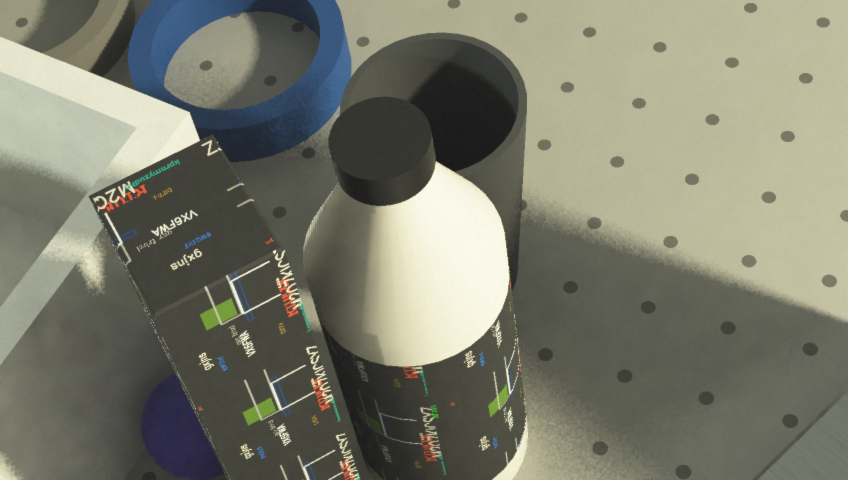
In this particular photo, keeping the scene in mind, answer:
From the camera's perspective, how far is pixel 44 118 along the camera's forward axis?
613 mm

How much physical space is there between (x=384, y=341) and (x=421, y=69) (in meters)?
0.139

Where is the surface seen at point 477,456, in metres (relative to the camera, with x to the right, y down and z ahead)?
(0.019, 0.077, 0.583)

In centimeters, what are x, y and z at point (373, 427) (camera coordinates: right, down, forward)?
(-1.8, 6.5, 56.8)

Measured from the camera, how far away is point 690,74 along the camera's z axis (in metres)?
0.715

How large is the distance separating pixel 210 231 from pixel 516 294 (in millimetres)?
244

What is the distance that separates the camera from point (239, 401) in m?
0.480

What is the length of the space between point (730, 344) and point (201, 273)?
27.7 centimetres

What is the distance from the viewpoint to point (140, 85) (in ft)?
2.343

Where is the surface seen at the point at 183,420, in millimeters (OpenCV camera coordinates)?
(-89, 67, 602)

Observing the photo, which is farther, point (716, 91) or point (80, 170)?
point (716, 91)

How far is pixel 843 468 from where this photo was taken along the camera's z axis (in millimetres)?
595

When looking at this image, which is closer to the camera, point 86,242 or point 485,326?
point 485,326

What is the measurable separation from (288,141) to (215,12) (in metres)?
0.086

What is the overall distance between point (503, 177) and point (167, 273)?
0.176m

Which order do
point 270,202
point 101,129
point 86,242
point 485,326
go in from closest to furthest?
point 485,326
point 86,242
point 101,129
point 270,202

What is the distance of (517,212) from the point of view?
0.617m

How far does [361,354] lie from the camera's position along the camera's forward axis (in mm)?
520

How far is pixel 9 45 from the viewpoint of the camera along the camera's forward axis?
0.606 meters

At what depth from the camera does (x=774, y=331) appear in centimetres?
64.2

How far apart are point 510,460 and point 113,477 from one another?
0.154 m

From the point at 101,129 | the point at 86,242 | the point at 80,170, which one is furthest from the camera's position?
the point at 80,170
